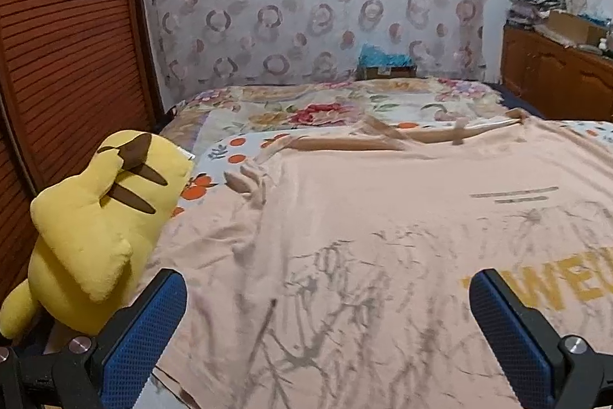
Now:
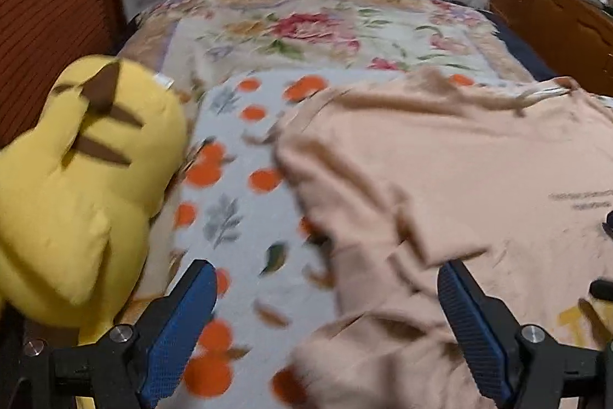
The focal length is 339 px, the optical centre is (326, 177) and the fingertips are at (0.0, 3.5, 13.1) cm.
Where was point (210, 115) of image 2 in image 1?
[205, 160]
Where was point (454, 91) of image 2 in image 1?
[391, 130]
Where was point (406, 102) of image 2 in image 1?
[347, 142]
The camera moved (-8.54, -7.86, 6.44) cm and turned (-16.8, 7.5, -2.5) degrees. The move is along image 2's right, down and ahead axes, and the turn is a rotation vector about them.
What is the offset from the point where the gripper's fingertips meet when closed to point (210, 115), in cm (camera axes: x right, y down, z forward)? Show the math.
In image 1: (205, 160)
Lens distortion: small
Corrected for the turn = (205, 160) rotated by (16.8, -7.5, 2.5) degrees = (145, 44)
Parallax in y = 44 - 115 = -71 px
Pixels from centre = 44 - 177 = -133 px
Depth = (focal length * move down - pixels from centre * move ahead) / parallax = (339 * (-7.86) - (-133) * 6.44) / (-71) = (-2664.54 - (-856.52)) / (-71) = -1808.02 / (-71) = 25.5 cm
Right of the camera: about -9.2 cm
Down from the camera: about -4.9 cm
From the fingertips = (right, down, depth) - fingertips = (-9.2, -4.9, 25.5) - (0.0, 3.5, 13.1) = (-9.2, -8.4, 12.4) cm
Between the fingers? no
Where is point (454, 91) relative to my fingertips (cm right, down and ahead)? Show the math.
In image 1: (391, 130)
Lens distortion: too large to triangulate
Estimated depth: about 27.4 cm
Right of the camera: about 11.2 cm
Down from the camera: about -7.5 cm
From the fingertips = (right, down, depth) - fingertips = (11.2, -7.5, 27.4) - (0.0, 3.5, 13.1) = (11.2, -11.0, 14.3) cm
Between the fingers? no
